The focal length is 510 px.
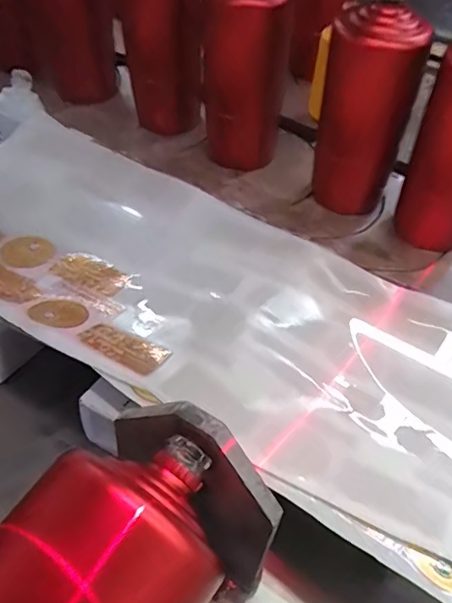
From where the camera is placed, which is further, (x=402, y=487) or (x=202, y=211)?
(x=202, y=211)

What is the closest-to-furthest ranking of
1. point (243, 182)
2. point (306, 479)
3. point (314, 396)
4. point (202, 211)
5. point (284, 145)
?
1. point (306, 479)
2. point (314, 396)
3. point (202, 211)
4. point (243, 182)
5. point (284, 145)

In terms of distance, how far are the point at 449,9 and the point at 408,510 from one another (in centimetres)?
86.1

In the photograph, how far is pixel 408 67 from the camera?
435 mm

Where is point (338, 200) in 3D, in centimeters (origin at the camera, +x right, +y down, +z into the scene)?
(11.4, -10.2, 52.5)

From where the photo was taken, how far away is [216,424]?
22.6 centimetres

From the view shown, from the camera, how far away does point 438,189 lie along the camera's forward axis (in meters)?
0.461

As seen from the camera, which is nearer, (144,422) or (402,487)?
(144,422)

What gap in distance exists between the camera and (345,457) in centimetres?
29.6

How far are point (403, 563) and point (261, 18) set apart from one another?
0.465 m

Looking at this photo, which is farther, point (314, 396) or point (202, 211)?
point (202, 211)

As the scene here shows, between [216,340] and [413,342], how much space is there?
146 mm

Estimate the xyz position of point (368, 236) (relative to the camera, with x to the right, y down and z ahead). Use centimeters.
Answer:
(14.1, -6.4, 50.7)

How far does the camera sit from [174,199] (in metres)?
0.484

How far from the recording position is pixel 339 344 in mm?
364

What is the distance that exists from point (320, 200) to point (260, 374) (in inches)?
10.26

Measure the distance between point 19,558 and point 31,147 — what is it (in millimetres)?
414

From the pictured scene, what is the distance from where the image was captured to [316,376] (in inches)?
13.51

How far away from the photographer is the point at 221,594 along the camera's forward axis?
0.907ft

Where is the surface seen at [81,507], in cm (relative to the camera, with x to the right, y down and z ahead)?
(-5.3, 7.6, 18.6)

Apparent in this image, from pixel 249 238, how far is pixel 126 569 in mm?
308

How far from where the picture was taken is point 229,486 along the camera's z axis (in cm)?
23.0

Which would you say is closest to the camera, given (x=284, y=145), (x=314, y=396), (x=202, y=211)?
(x=314, y=396)
